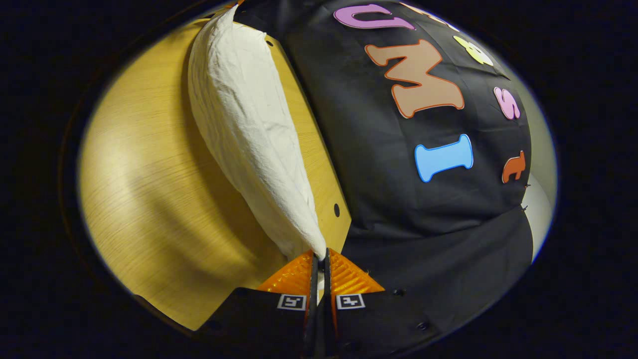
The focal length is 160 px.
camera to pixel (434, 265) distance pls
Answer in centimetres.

approximately 54.5 cm

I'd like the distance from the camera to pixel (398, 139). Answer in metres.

approximately 0.518 m

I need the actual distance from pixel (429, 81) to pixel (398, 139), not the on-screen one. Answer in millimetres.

approximately 309 mm

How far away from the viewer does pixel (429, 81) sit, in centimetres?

approximately 35.6 cm

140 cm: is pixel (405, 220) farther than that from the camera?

nope

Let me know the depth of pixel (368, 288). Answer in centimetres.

approximately 6.4 cm

